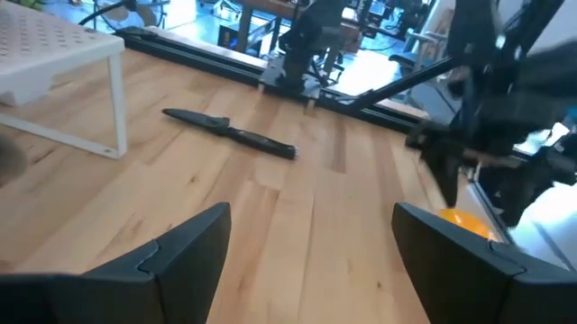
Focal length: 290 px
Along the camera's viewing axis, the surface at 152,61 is 577 millimetres out.
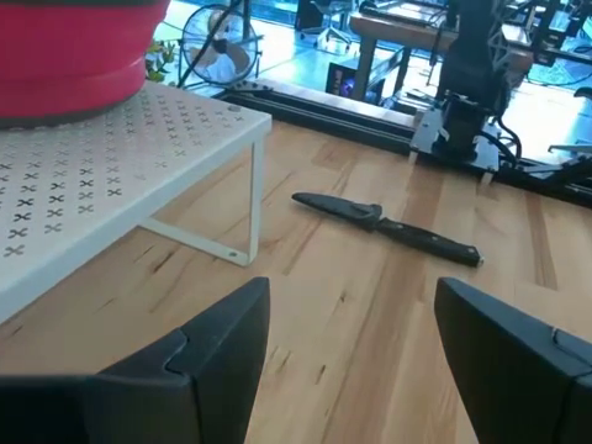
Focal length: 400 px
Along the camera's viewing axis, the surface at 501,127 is 558 millimetres out.
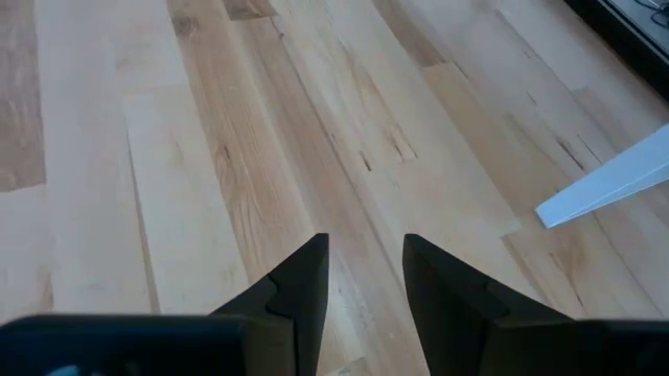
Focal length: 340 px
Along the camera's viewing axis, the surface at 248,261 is 184 millimetres out.
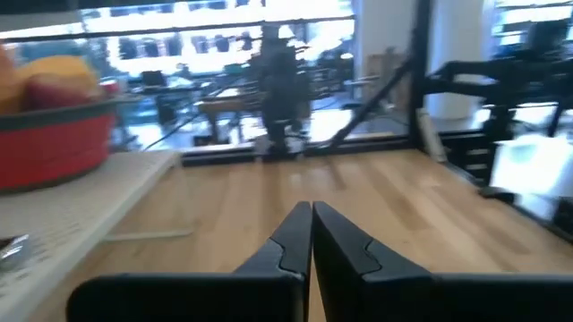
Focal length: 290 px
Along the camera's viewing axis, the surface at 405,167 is 650 millimetres out.
